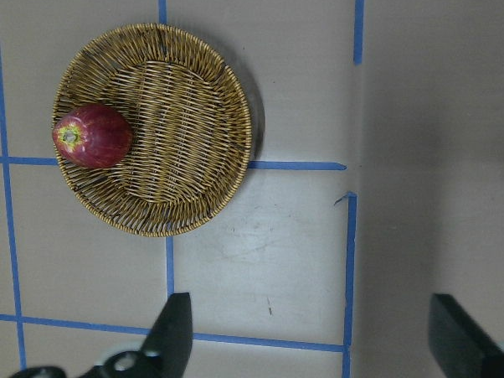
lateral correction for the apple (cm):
21.9 to the left
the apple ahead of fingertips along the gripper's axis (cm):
27.9
